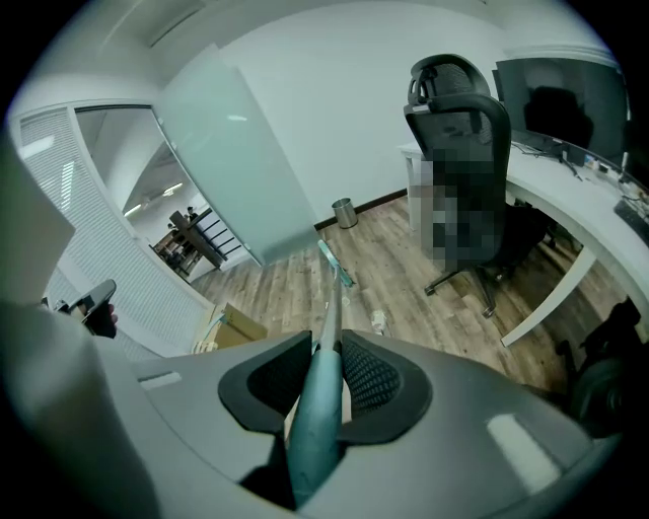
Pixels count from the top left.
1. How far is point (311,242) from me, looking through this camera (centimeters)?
179.8 centimeters
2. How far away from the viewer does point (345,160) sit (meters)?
1.539 meters
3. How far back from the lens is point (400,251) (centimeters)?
123.6 centimeters
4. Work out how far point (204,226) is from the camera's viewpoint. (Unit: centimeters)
203.4 centimeters
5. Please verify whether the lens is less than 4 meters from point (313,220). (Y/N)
Y
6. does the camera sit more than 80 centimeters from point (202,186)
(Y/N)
Y
